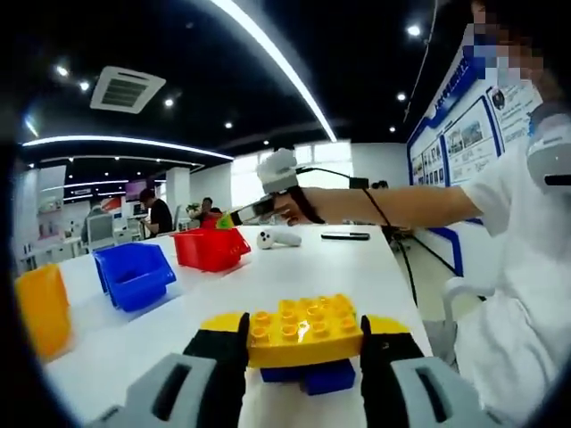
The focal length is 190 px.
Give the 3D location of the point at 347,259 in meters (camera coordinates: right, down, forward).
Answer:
(0.111, 0.064, 0.412)

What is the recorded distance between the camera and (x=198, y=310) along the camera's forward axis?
206 mm

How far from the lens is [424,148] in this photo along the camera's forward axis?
2.74 meters

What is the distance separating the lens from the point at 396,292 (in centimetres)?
23.3

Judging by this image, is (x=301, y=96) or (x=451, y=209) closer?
(x=451, y=209)

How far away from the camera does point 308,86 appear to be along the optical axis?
2112mm

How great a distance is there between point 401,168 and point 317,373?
5172mm

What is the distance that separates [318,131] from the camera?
13.985 feet

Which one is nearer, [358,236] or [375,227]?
[358,236]

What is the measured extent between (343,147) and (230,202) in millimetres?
3683

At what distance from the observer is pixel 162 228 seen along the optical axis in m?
1.94

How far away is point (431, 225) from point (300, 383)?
0.35 metres

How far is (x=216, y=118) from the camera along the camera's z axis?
3030 millimetres

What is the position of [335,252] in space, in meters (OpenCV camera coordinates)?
(0.093, 0.056, 0.469)

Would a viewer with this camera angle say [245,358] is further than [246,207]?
No

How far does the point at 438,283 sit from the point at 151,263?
2.47m

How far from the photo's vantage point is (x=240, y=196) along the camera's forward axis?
215.94 inches

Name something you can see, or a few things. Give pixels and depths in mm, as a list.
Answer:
- blue block (313, 375): 93 mm
- white bench (268, 276): 329 mm
- yellow block (304, 332): 93 mm
